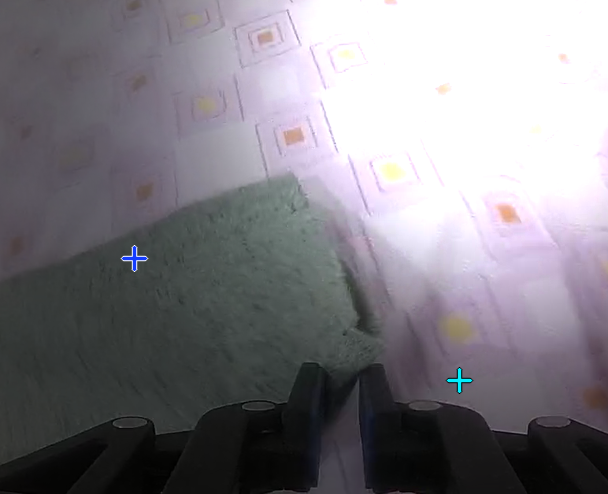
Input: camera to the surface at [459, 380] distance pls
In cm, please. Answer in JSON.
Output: {"result_cm": 17.6}
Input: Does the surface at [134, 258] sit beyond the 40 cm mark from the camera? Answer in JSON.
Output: {"result": false}
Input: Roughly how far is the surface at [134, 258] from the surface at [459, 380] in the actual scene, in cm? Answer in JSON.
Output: {"result_cm": 11.4}
